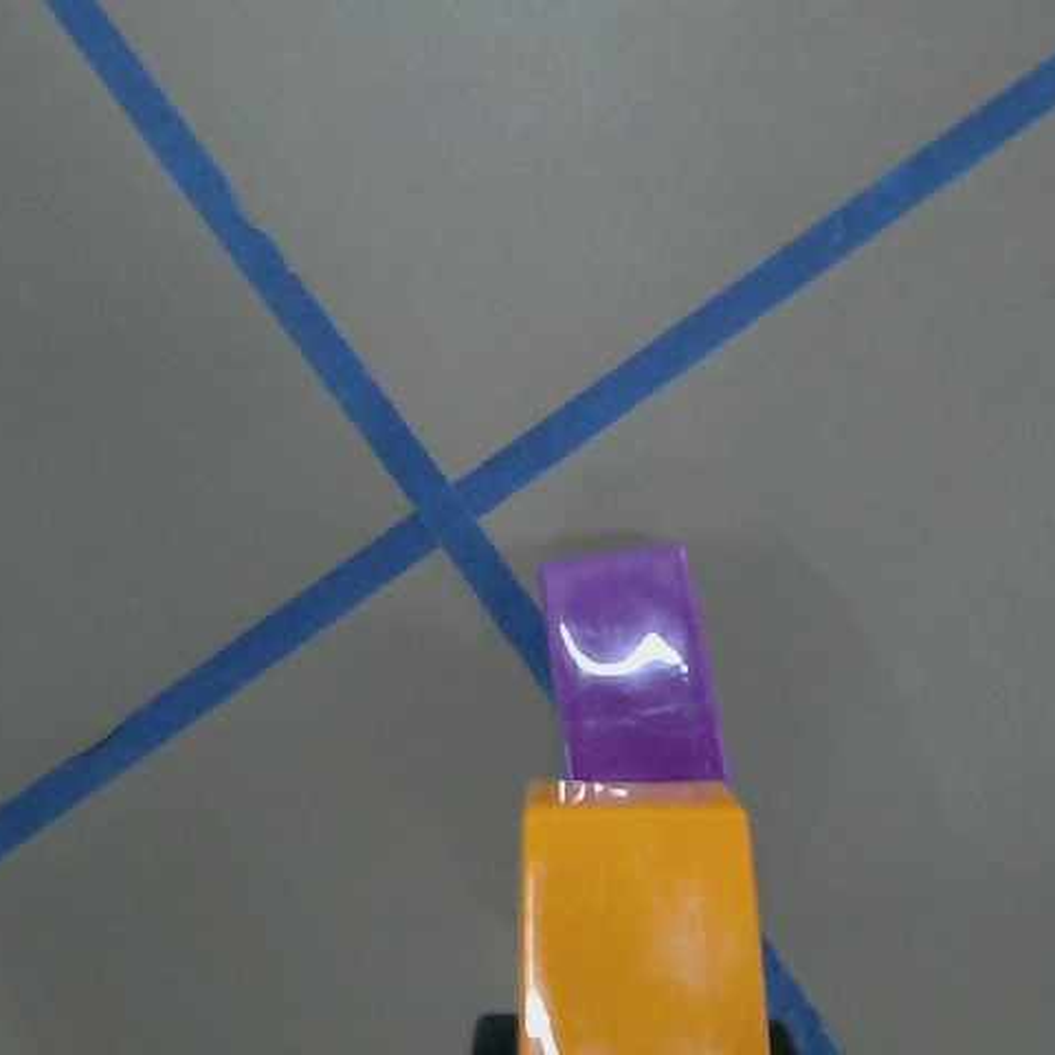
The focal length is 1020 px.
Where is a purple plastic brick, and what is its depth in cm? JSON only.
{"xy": [631, 680], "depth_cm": 21.0}
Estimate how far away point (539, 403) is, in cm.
23.3
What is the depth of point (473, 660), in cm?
23.3
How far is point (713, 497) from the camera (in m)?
0.230
